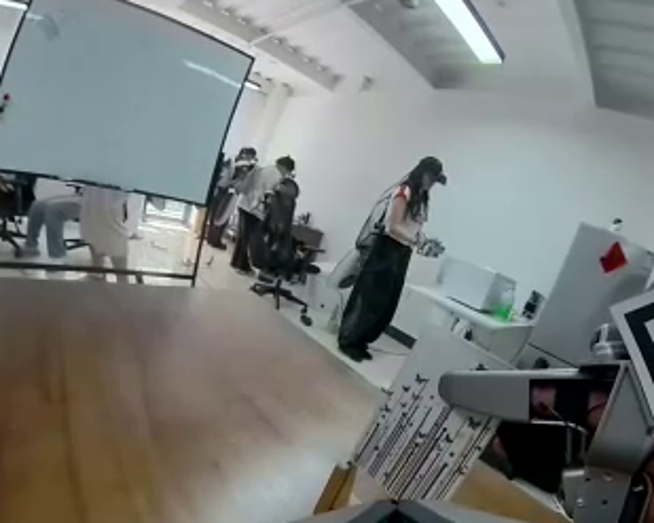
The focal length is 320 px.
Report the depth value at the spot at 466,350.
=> 0.22 meters
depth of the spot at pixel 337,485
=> 0.23 meters
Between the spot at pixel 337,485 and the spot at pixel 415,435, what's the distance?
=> 0.09 meters
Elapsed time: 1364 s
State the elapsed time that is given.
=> 1364 s
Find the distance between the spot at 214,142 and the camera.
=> 1.86 meters
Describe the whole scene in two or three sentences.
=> A tilted view shows a bright white room with a wooden surface in the foreground and a large whiteboard on a frame at the left. Several people stand in the room, including one in a dark cap and long dark trousers near a white counter. Part of a grey mechanical device is visible at the lower right.
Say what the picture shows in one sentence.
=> The picture shows a tilted view of a white-walled workspace with a whiteboard, office chairs and several people standing beyond a wooden surface.
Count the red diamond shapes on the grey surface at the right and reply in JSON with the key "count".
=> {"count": 1}
